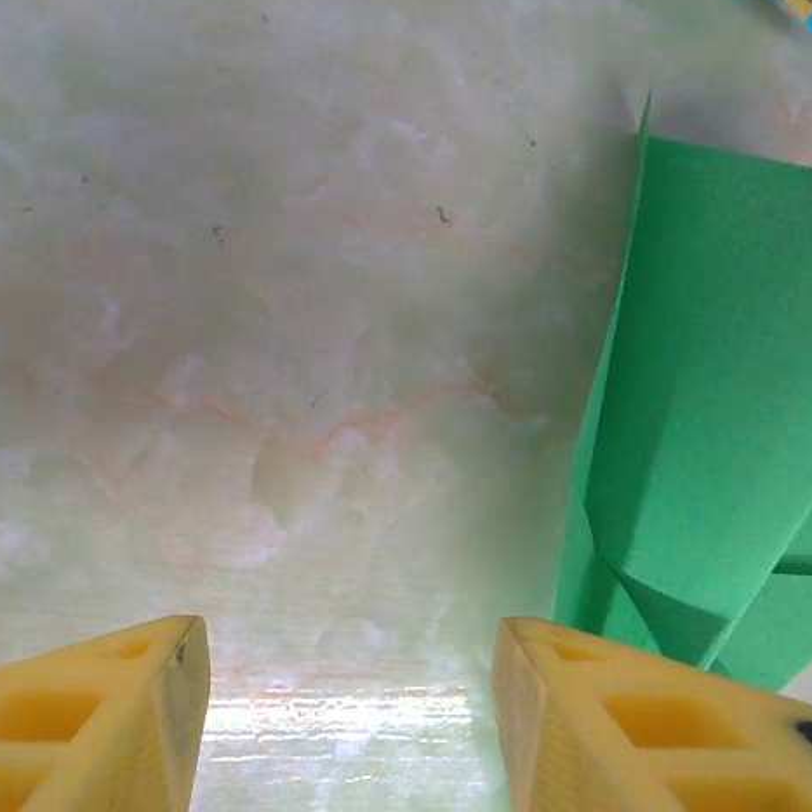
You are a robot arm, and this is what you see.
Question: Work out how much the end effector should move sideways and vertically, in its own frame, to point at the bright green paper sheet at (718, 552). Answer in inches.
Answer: Right: 3.3 inches; down: 1.3 inches

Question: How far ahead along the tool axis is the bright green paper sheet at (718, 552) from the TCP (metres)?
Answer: About 0.050 metres

